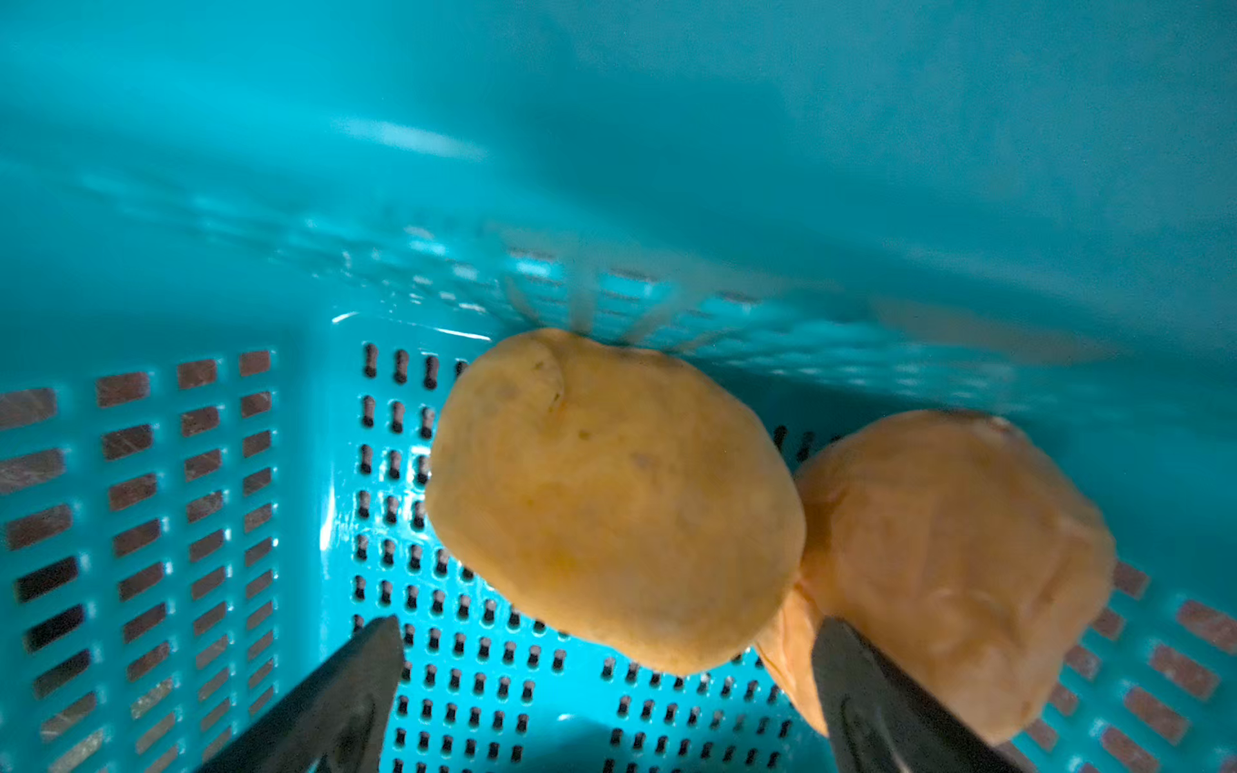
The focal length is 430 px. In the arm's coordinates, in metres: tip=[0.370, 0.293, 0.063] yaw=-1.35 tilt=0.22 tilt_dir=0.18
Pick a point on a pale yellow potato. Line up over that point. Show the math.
Pale yellow potato: at (612, 495)
Where the gripper would land: (607, 637)
Gap right in the picture ≈ 0.001 m
Gap up in the picture ≈ 0.035 m
Picture right, in the arm's axes = (cos(yaw), sin(yaw)) = (cos(-1.35), sin(-1.35)) = (0.219, -0.976)
Picture up, in the arm's axes = (-sin(yaw), cos(yaw)) = (0.976, 0.219)
Move = gap right × picture right + gap up × picture up = 0.001 × (0.219, -0.976) + 0.035 × (0.976, 0.219) = (0.034, 0.007) m
New position = tip + move = (0.370, 0.293) + (0.034, 0.007) = (0.404, 0.300) m
Distance to move = √(0.034² + 0.007²) = 0.035 m
Lined up already (within 0.02 m)? 0.035 ≥ 0.02, so no
